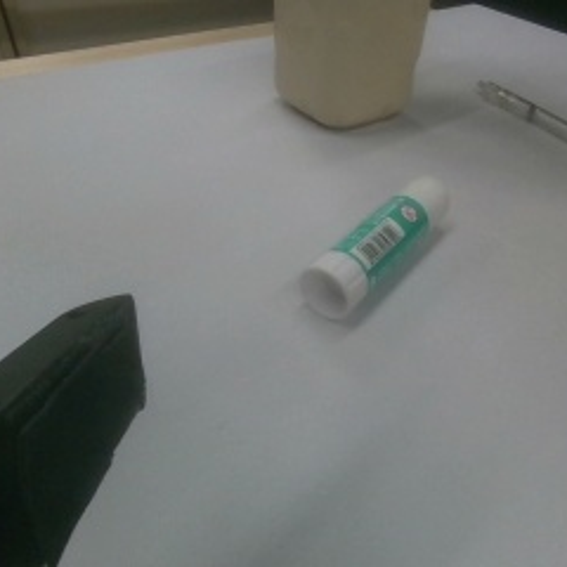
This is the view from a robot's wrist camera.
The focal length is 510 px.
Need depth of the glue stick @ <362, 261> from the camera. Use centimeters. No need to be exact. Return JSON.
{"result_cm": 21}
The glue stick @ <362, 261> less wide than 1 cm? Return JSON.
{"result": false}
